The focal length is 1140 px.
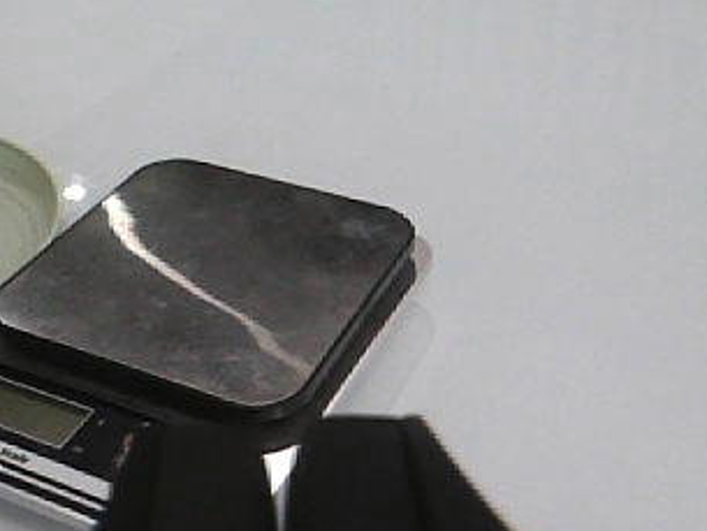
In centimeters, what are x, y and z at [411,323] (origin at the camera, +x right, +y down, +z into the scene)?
(2.5, 2.5, 49.5)

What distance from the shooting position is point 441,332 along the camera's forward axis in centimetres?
49.1

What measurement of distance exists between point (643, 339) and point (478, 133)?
0.625 ft

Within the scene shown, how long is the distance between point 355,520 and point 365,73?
632mm

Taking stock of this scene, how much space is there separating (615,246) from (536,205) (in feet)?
0.158

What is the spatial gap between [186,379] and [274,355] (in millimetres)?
33

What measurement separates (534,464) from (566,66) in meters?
0.358

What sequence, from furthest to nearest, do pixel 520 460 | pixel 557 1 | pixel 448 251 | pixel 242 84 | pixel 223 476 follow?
pixel 557 1, pixel 242 84, pixel 448 251, pixel 520 460, pixel 223 476

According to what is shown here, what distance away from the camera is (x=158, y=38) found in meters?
0.750

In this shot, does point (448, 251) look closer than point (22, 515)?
No

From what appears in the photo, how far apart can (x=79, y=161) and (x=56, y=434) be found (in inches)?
9.70

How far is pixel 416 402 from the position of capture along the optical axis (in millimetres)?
453

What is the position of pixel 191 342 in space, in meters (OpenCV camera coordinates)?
(-0.060, 0.028, 0.418)

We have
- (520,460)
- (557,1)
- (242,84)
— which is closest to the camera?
(520,460)

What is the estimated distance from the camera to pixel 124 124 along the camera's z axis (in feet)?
2.120

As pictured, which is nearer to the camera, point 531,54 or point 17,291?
point 17,291

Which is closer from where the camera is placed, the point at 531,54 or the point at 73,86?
the point at 73,86

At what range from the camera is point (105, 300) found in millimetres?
437

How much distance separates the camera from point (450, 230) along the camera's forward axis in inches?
21.96

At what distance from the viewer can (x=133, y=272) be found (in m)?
0.452

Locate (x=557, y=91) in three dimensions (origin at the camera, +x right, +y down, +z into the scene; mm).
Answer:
(121, -104, 692)

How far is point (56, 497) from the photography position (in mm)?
373

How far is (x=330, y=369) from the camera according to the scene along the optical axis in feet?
1.368
